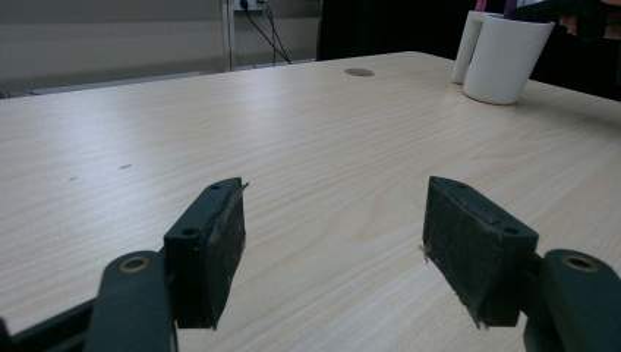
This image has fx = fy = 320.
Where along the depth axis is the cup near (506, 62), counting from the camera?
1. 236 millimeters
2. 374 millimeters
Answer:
2
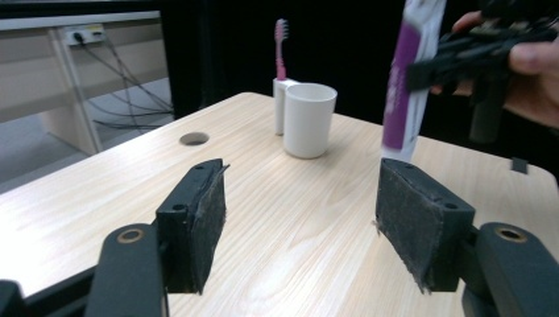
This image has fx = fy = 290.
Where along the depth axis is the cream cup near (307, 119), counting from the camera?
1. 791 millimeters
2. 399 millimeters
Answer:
2
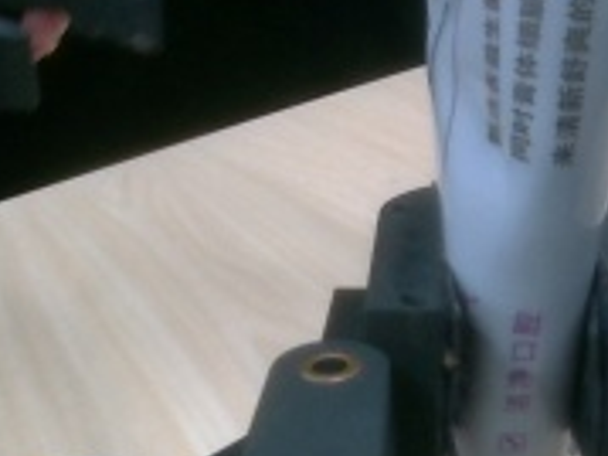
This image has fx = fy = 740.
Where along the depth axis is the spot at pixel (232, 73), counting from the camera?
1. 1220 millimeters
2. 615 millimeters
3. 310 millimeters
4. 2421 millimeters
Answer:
1
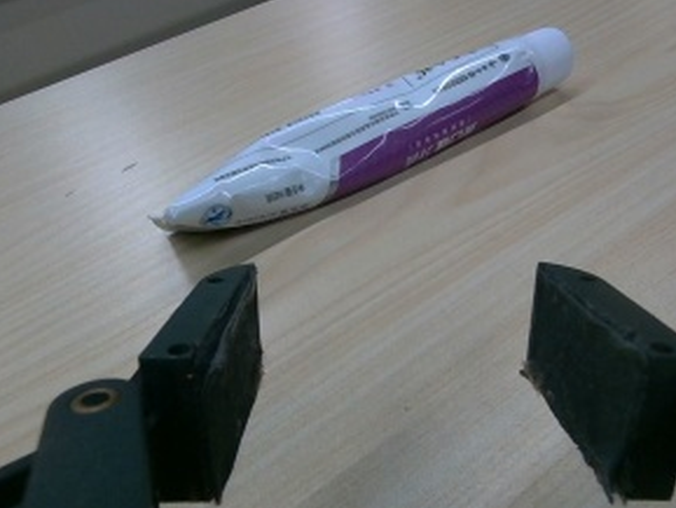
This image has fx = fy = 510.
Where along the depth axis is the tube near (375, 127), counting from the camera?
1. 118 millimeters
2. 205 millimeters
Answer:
2
